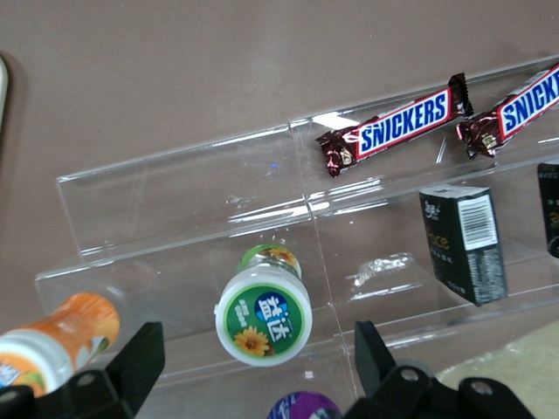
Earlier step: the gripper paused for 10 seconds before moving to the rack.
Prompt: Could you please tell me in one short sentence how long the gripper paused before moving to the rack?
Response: The gripper paused for 10 seconds.

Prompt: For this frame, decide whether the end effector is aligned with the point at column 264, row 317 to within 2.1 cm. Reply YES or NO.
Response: YES.

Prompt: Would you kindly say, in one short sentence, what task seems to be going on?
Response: The gripper seems to be picking or arranging items on a clear display rack.

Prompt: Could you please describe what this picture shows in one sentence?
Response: A robot gripper's two dark fingers reach toward a clear tiered plastic display holding Snickers bars, small dark boxes and round-lidded containers against a plain greyish-brown background.

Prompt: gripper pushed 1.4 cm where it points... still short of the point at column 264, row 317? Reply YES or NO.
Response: YES.

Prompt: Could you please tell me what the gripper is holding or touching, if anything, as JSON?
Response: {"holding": null, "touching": null}

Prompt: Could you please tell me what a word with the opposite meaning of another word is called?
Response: An antonym

